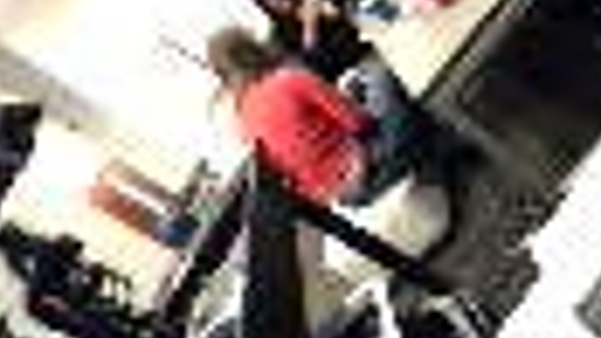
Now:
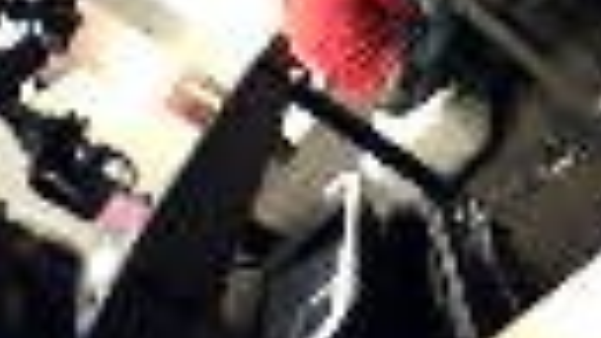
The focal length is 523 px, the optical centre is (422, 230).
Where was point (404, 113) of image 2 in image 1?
[367, 205]
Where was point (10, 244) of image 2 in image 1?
out of view
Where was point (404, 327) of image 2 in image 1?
out of view
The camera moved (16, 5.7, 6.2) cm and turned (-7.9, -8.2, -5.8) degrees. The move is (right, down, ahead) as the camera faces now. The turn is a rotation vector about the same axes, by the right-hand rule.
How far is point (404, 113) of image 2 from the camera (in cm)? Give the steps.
In image 1: (367, 205)
Lens distortion: small
Corrected for the turn = (367, 205) rotated by (7.9, 8.2, 5.8) degrees = (448, 130)
Disparity in x = 448 - 404 = 44 px
Pixels from centre = 448 - 422 = 26 px
Depth = (focal length × move right - pixels from centre × move ahead) / disparity = (523 × 16 - 26 × 6.2) / 44 = (8368 - 161.2) / 44 = 8206.8 / 44 = 186.5 cm
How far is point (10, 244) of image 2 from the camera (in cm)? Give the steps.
In image 1: out of view, so can't triangulate
Estimated depth ≈ 69.8 cm
